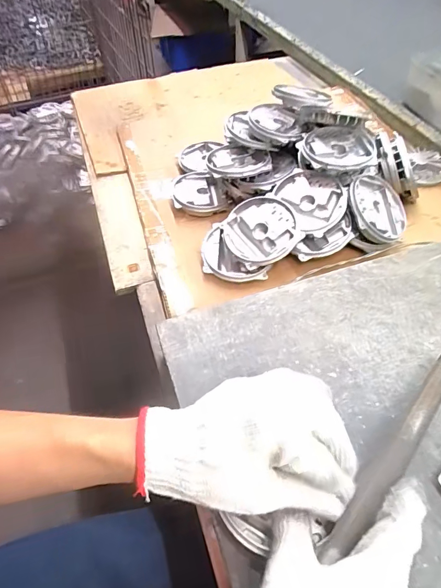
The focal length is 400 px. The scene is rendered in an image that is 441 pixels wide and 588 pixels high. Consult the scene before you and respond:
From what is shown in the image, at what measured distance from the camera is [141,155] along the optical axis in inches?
32.90

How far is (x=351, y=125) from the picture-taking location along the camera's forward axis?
0.62 m

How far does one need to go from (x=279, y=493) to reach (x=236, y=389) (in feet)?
0.25

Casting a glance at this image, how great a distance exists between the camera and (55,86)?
2453 mm

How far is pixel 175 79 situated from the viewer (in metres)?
1.07

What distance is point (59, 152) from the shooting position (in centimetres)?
141.4

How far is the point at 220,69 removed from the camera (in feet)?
3.67

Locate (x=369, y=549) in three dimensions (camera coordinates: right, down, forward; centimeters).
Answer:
(9.6, 16.4, 26.6)

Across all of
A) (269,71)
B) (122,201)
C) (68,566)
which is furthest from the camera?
(269,71)

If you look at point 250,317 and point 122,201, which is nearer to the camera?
point 250,317

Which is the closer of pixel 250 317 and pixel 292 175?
pixel 250 317

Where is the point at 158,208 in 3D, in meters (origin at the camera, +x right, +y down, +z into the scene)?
(-0.112, -0.153, 0.710)

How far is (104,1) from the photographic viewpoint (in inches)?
63.07

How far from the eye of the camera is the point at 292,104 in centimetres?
71.4

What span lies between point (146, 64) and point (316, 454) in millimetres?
1362

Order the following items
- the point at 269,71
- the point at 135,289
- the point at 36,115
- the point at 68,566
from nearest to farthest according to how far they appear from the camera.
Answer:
the point at 68,566
the point at 135,289
the point at 269,71
the point at 36,115

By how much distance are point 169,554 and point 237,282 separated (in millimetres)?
344

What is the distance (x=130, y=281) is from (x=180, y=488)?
37.5 cm

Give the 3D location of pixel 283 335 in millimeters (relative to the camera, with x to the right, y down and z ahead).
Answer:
(70, 46, 450)

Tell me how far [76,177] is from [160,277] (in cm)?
92.1

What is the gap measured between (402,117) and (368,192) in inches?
15.20

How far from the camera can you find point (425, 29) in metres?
1.73

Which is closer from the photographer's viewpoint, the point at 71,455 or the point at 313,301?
the point at 71,455
